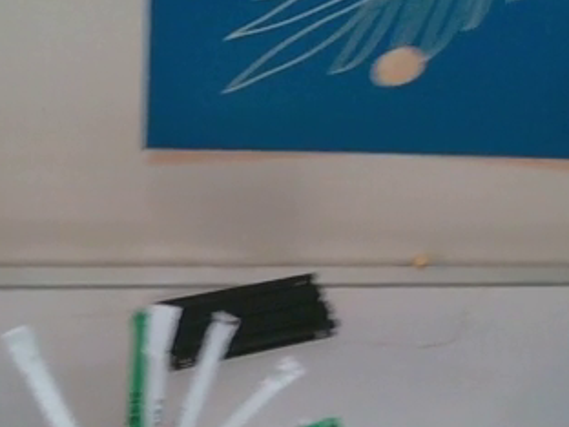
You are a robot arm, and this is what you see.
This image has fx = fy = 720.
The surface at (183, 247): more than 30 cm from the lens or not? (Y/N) Y
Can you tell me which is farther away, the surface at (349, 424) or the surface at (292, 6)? The surface at (349, 424)
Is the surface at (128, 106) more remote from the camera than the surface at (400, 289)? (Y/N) N
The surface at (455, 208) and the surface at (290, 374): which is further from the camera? The surface at (455, 208)
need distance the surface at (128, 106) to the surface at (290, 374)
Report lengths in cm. 25.8 cm
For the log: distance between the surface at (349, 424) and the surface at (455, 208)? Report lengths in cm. 23.2 cm
